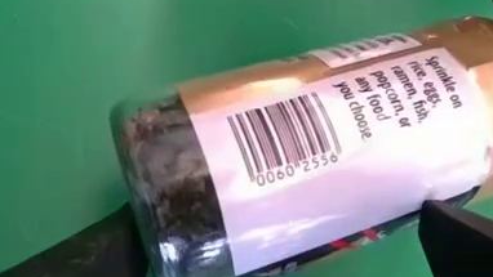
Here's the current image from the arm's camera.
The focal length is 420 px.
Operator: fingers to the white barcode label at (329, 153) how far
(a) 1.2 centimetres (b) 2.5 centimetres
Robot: b
